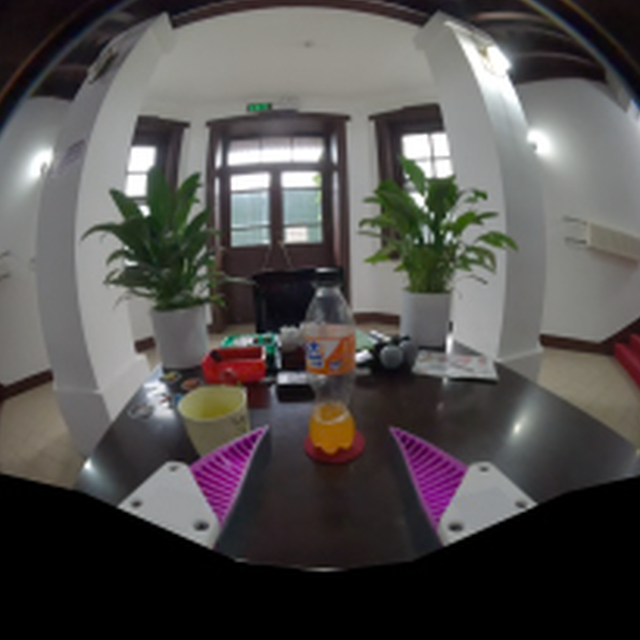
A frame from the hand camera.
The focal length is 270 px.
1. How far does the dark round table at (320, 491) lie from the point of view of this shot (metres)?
0.28
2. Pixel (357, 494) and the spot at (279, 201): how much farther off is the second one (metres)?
3.24
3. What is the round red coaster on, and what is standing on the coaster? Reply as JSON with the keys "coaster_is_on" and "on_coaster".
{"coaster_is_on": "dark table", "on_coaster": "plastic bottle"}
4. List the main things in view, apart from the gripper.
Table, bottle, yellow cup, potted plants, red tray, black chair, door, windows
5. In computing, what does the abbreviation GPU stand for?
Graphics processing unit
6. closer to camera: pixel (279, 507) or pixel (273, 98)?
pixel (279, 507)
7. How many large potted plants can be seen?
Two
